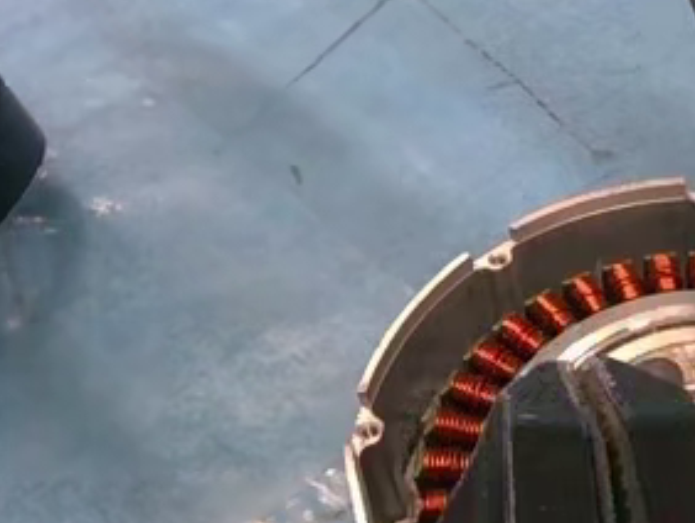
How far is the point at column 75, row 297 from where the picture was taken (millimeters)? 207 millimeters
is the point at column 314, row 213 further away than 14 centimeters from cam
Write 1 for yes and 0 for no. 1
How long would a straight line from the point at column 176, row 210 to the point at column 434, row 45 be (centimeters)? 7.8 centimeters
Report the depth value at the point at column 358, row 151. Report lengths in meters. 0.223 meters
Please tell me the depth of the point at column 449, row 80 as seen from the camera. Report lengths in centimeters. 23.6 centimeters
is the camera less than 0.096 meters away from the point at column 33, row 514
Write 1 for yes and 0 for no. 0
